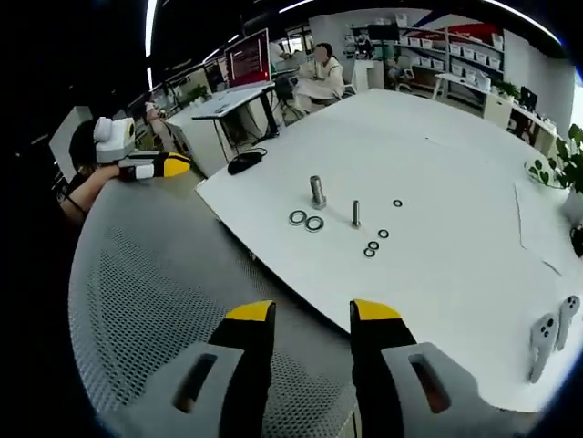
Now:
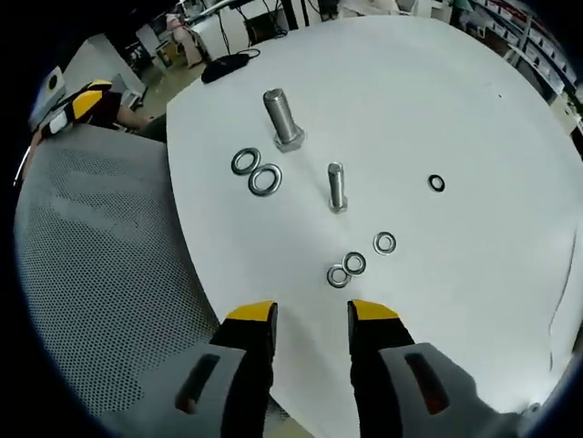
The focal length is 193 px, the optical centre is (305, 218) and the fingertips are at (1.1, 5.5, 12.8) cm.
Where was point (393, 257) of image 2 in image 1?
[390, 241]
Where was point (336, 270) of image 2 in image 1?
[365, 252]
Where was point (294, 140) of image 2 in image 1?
[323, 202]
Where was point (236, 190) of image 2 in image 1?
[297, 232]
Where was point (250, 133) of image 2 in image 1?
[292, 202]
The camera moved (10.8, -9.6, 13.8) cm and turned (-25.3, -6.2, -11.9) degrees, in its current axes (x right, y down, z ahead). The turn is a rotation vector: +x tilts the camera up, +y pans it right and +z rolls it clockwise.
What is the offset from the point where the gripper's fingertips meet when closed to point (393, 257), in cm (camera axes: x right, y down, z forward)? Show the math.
Match in image 1: (390, 241)
Lens distortion: small
Corrected for the turn = (390, 241) rotated by (25.3, 6.2, 11.9) degrees = (421, 174)
Disparity in y = 174 - 257 = -83 px
Pixels from centre = 174 - 218 = -44 px
Depth = (focal length * move down - pixels from centre * move ahead) / disparity = (193 * (-9.6) - (-44) * 13.8) / (-83) = (-1852.8 - (-607.2)) / (-83) = -1245.6 / (-83) = 15.0 cm
Right of the camera ≈ 7.4 cm
Down from the camera ≈ 3.3 cm
From the fingertips = (right, down, depth) - fingertips = (7.4, 3.3, 15.0) - (1.1, 5.5, 12.8) = (6.3, -2.2, 2.2) cm
Would closing now pinch that exact spot? no
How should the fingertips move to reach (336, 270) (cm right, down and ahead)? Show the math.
Match in image 1: (365, 252)
Lens distortion: small
Corrected for the turn = (365, 252) rotated by (25.3, 6.2, 11.9) degrees = (390, 180)
Disparity in y = 180 - 270 = -90 px
Pixels from centre = 180 - 218 = -38 px
Depth = (focal length * move down - pixels from centre * move ahead) / disparity = (193 * (-9.6) - (-38) * 13.8) / (-90) = (-1852.8 - (-524.4)) / (-90) = -1328.4 / (-90) = 14.8 cm
Right of the camera = (x - centre x) * depth / focal length = (336 - 305) * 14.8 / 193 = 2.4 cm
Down from the camera = (y - centre y) * depth / focal length = (270 - 218) * 14.8 / 193 = 4.0 cm
From the fingertips = (right, down, depth) - fingertips = (2.4, 4.0, 14.8) - (1.1, 5.5, 12.8) = (1.3, -1.5, 2.0) cm
Would closing now pinch that exact spot? no
